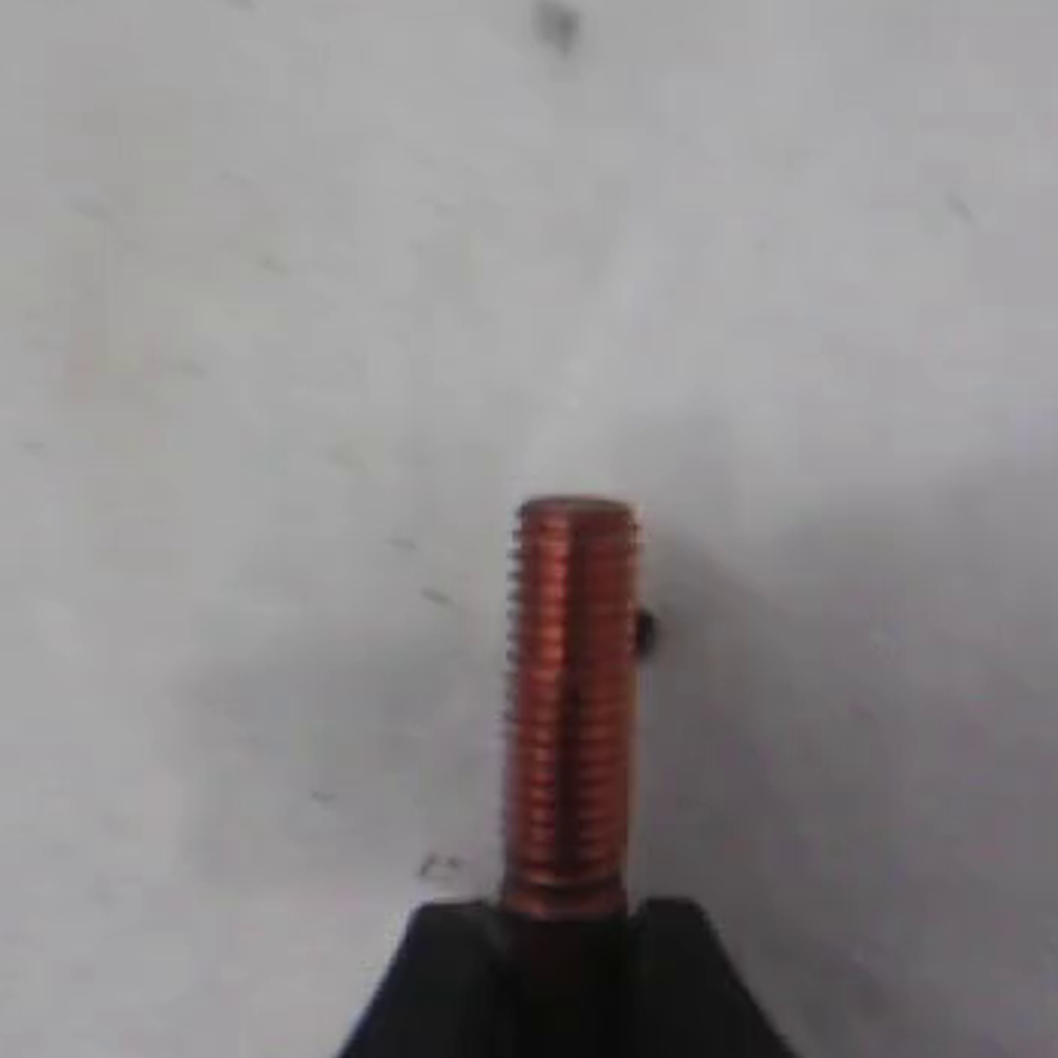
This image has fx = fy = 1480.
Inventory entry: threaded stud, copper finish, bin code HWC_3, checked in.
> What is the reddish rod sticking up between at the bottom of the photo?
Two black gripper jaws.
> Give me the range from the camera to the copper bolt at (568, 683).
It's about 10.0 centimetres away.
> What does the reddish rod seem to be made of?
It seems to be made of copper-coloured metal.
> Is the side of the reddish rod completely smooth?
No, it has ridges like screw threads.
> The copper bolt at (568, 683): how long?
Approximately 2.8 centimetres.
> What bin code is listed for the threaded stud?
HWC_3
